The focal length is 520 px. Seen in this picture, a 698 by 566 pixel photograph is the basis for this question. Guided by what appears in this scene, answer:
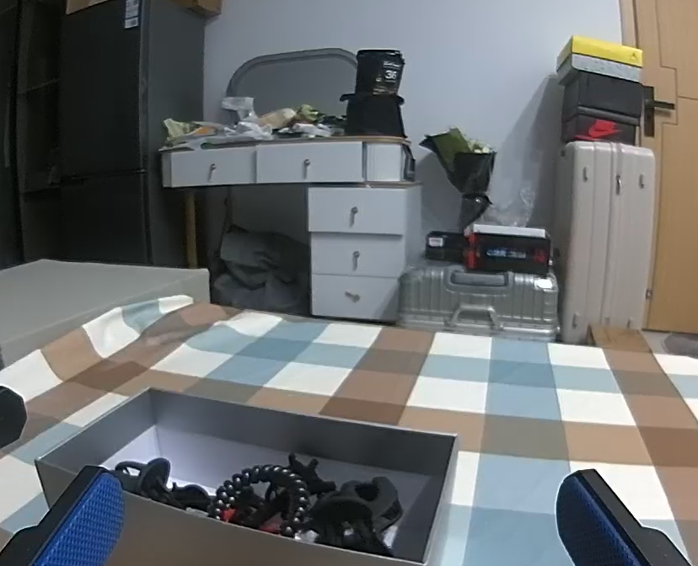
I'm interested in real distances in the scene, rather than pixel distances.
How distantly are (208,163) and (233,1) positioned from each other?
0.944 meters

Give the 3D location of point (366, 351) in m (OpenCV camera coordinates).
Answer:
(0.018, 0.071, 0.536)

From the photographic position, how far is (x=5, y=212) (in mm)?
2299

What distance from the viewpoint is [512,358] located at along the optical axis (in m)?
0.510

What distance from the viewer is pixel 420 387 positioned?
0.449 meters

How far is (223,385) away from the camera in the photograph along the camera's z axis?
44.8cm

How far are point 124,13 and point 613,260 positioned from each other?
205.7 cm

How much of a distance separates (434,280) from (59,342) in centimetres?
115.5

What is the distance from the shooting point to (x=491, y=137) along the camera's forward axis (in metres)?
2.009

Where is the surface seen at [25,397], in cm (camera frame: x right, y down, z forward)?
(-29.4, 9.9, 39.8)

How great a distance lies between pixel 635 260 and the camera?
4.863 ft

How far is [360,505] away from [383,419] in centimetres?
17.4

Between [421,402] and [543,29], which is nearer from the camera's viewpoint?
[421,402]

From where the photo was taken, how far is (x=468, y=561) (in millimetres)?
230

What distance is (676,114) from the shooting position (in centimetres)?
176.4

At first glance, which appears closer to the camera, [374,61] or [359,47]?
[374,61]

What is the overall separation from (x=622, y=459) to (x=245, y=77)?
7.301ft

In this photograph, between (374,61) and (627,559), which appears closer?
(627,559)

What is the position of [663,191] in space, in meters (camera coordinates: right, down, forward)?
(1.295, -0.400, 1.851)

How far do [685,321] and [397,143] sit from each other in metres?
1.445

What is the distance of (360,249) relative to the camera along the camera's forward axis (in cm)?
179.1

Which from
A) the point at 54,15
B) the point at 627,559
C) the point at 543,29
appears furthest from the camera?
the point at 54,15

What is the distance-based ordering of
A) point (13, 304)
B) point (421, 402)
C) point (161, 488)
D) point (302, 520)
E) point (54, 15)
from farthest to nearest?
point (54, 15) > point (13, 304) > point (421, 402) > point (161, 488) > point (302, 520)
